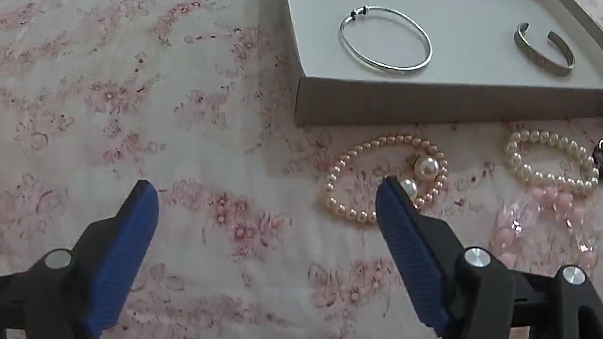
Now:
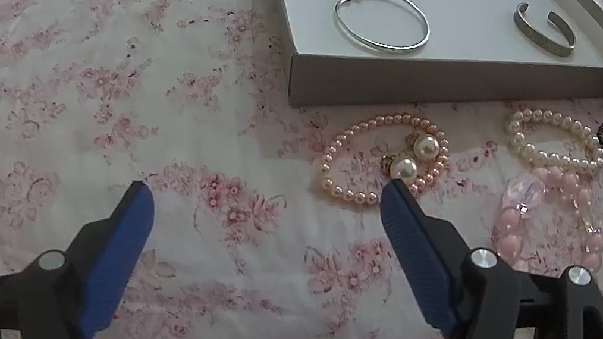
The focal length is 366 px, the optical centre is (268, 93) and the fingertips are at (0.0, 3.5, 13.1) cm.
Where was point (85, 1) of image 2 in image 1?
[92, 12]
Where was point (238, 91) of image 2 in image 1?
[245, 109]
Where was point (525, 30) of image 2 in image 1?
[525, 50]
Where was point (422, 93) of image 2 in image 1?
[423, 114]
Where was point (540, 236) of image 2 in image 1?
[533, 253]
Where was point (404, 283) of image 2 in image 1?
[402, 296]
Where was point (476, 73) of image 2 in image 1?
[477, 96]
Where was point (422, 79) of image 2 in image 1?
[424, 100]
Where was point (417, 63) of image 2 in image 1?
[420, 86]
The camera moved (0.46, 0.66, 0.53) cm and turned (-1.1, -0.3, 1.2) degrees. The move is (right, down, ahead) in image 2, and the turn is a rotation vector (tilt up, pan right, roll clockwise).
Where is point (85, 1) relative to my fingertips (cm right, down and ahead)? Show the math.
Match in image 1: (92, 12)
Lens distortion: too large to triangulate
Depth by eye ≈ 26.8 cm
Right of the camera ≈ -15.1 cm
Down from the camera ≈ -7.6 cm
From the fingertips = (right, down, depth) - fingertips = (-15.1, -7.6, 26.8) - (0.0, 3.5, 13.1) = (-15.1, -11.1, 13.7) cm
Between the fingers? no
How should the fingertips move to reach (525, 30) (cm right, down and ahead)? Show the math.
Match in image 1: (525, 50)
Lens distortion: too large to triangulate
Depth by eye ≈ 25.4 cm
Right of the camera ≈ 22.2 cm
Down from the camera ≈ -5.4 cm
From the fingertips = (right, down, depth) - fingertips = (22.2, -5.4, 25.4) - (0.0, 3.5, 13.1) = (22.2, -8.9, 12.3) cm
Between the fingers? no
